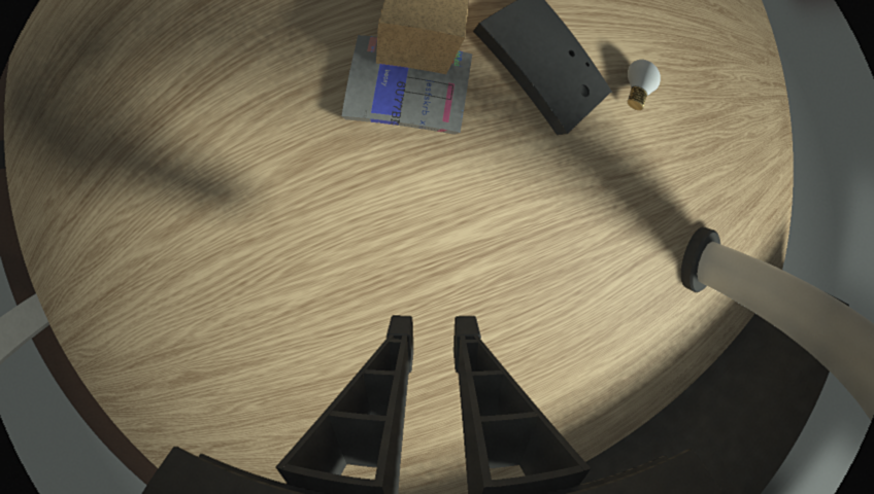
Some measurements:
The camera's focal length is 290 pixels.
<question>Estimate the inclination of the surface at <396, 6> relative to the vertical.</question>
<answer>77°.</answer>
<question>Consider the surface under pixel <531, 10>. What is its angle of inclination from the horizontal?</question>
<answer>0°.</answer>
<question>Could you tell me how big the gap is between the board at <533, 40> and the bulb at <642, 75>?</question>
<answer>2.2 cm.</answer>
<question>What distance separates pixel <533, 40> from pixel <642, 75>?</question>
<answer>11.1 cm.</answer>
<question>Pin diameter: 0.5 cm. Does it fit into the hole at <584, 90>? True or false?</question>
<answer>True.</answer>
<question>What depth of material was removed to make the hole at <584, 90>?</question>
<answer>0.3 cm.</answer>
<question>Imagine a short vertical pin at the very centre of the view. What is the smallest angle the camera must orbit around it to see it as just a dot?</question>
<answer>19°.</answer>
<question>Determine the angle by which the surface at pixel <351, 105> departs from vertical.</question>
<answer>90°.</answer>
